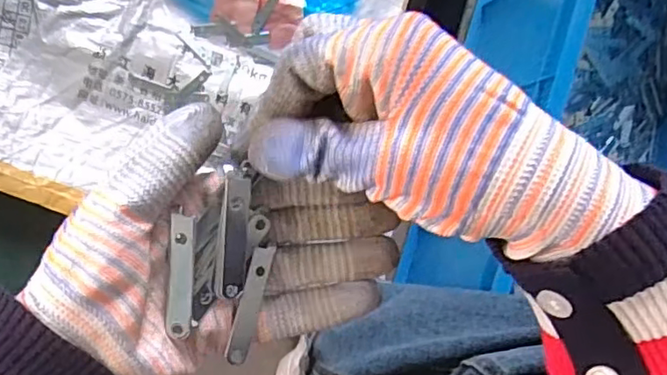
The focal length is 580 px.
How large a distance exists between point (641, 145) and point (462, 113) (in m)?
0.714

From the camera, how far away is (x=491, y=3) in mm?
765

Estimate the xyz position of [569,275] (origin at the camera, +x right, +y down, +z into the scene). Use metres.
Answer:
(0.072, 0.029, 0.198)

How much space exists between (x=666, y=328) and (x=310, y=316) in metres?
0.121

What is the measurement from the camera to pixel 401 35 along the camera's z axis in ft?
0.645

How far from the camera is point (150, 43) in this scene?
0.651 metres

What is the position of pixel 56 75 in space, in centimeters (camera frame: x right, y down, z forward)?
(-30.8, -12.5, 61.8)

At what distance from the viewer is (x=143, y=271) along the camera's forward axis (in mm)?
199

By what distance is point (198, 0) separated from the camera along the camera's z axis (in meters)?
0.669

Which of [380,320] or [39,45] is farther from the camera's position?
[39,45]

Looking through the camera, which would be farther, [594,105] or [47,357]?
[594,105]

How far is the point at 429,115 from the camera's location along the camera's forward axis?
193mm

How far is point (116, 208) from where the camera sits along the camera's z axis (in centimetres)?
19.2

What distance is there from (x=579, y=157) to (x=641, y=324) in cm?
5.9

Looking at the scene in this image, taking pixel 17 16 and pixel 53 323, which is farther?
pixel 17 16

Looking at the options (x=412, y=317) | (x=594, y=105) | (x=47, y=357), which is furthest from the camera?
(x=594, y=105)

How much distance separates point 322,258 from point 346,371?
0.287m

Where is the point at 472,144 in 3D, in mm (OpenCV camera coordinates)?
(41, -13, 191)

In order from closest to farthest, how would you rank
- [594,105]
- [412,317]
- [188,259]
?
[188,259]
[412,317]
[594,105]

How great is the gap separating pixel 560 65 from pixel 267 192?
16.14 inches

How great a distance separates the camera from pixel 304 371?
0.560m

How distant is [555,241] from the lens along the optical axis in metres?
0.198

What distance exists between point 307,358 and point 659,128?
1.821 ft
